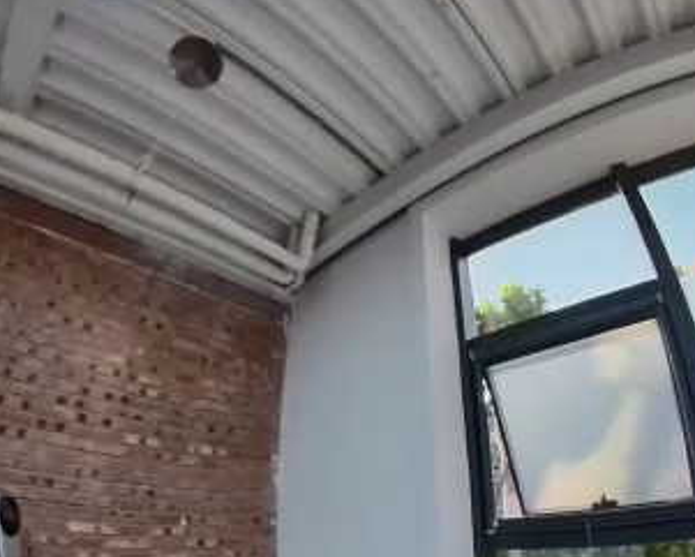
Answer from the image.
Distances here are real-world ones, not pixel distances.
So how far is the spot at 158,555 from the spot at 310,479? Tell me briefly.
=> Looks like 0.83m.
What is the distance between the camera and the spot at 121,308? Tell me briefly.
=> 1.72m from the camera.
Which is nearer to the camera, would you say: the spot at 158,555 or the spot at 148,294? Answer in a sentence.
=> It's the spot at 158,555.
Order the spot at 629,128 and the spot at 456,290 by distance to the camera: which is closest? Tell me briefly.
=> Looks like the spot at 629,128.
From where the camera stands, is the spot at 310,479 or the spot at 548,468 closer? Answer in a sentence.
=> I'd say the spot at 548,468.
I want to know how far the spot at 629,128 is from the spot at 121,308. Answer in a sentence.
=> My estimate is 2.44m.
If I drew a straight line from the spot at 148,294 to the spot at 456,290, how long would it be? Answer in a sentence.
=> It comes to 1.60m.
